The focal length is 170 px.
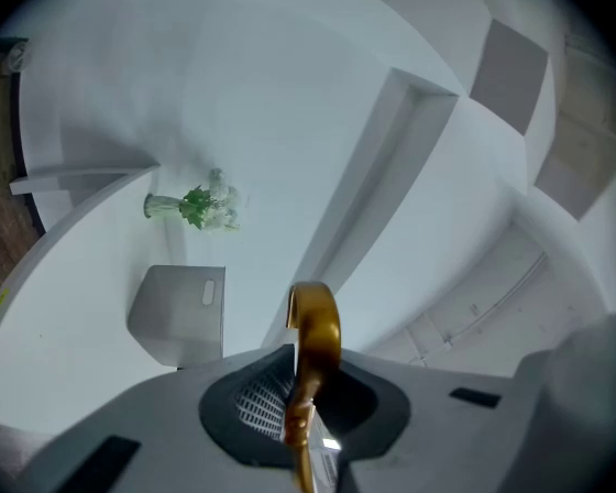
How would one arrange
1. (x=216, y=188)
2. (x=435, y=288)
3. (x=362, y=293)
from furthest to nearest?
(x=435, y=288) > (x=362, y=293) > (x=216, y=188)

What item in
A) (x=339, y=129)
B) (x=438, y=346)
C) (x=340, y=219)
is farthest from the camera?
(x=438, y=346)

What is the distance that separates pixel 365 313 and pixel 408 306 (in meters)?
0.548

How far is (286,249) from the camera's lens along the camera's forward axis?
72.0 cm

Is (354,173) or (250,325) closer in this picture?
(354,173)

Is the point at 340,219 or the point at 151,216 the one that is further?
the point at 340,219

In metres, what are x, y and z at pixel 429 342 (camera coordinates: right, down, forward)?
(1.400, 1.056, 1.481)

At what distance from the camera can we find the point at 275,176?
20.31 inches

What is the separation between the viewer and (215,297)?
0.375 meters

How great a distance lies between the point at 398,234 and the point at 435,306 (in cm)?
160.8

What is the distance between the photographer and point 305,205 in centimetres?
61.3

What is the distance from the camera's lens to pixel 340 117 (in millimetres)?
448

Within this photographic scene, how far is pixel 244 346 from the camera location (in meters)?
1.281

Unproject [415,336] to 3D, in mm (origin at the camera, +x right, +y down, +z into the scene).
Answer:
(1320, 1057, 1667)

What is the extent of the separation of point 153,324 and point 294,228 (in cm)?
55.7

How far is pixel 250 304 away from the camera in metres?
0.902

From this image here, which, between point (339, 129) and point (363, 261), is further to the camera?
point (363, 261)

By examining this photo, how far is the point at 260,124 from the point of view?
405 mm

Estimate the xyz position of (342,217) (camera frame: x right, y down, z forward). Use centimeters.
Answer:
(14.7, -12.4, 69.9)

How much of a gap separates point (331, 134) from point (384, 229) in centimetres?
36.2

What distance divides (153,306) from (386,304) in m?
1.214

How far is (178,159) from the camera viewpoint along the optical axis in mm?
377

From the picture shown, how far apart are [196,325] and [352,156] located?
0.687 meters
